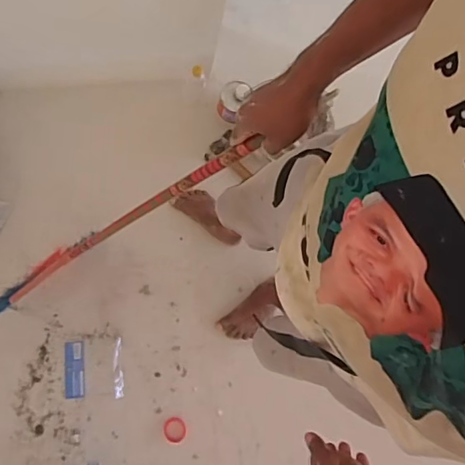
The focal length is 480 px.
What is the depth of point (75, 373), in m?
1.323
